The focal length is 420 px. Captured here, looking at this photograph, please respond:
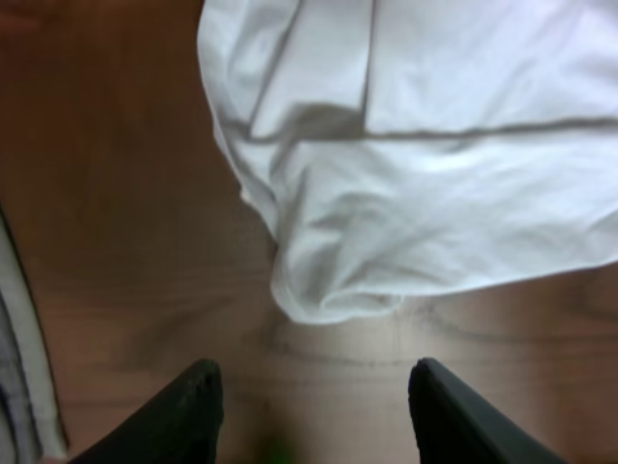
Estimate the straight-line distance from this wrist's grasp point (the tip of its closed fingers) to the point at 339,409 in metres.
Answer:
0.24

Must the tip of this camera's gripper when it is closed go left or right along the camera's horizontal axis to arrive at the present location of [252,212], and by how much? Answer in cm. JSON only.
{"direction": "left", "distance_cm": 3.6}

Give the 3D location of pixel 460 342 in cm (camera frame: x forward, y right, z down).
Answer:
(28.6, 10.4, 7.6)

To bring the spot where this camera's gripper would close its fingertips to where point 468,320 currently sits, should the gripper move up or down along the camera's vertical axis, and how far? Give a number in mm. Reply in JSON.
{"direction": "down", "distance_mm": 26}

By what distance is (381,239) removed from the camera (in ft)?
0.86

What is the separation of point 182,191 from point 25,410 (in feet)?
0.67

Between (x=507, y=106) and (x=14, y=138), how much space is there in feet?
0.95

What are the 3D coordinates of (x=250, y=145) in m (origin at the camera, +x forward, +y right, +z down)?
(0.247, -0.034, -0.051)

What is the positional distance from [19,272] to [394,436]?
11.44 inches

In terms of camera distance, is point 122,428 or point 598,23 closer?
point 122,428

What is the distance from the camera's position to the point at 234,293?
28.2 cm

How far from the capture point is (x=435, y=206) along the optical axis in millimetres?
254

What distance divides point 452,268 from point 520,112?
10.1cm

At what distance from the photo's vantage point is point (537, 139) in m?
0.24

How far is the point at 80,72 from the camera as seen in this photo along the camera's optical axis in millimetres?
240

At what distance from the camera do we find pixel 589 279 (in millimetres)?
265

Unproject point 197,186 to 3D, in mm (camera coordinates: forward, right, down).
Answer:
(258, -68, -28)

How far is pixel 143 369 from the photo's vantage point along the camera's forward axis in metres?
0.31

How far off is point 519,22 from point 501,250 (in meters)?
0.13

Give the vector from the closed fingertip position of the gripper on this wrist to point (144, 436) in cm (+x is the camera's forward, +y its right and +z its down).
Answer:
(-3.5, -2.5, -0.4)

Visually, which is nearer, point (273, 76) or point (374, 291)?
point (273, 76)

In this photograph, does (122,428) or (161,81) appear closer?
(122,428)

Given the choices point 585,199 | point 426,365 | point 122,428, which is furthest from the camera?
point 585,199

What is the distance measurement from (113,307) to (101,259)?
36mm

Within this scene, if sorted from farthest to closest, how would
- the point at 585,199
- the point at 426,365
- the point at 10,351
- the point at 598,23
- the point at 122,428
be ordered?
the point at 10,351 > the point at 585,199 > the point at 598,23 > the point at 426,365 > the point at 122,428

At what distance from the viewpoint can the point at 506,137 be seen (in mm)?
238

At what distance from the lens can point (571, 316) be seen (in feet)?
0.90
